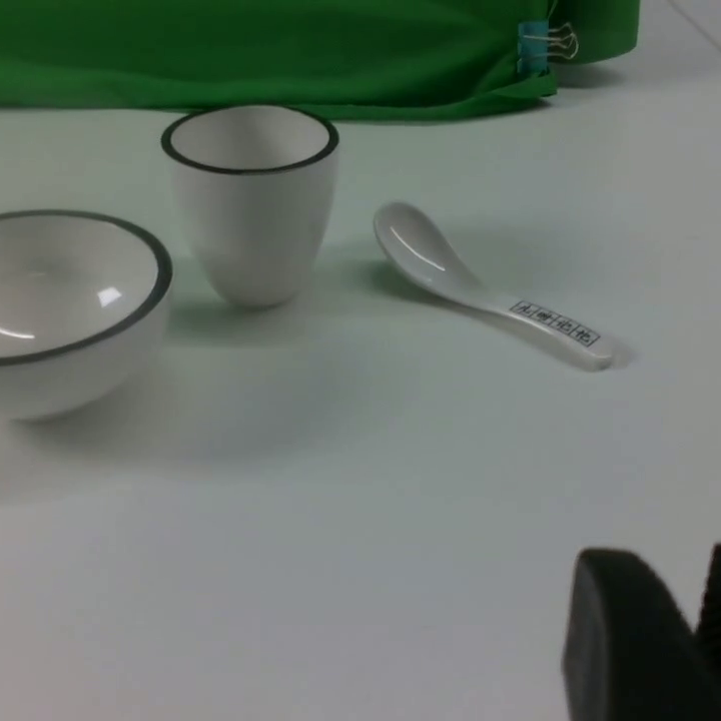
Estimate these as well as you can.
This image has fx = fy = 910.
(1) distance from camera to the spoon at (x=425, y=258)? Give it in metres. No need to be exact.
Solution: 0.43
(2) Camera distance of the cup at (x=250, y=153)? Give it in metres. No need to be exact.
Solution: 0.43
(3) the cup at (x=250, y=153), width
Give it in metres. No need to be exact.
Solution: 0.07
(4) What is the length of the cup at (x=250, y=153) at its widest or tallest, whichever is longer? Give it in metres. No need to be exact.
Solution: 0.09
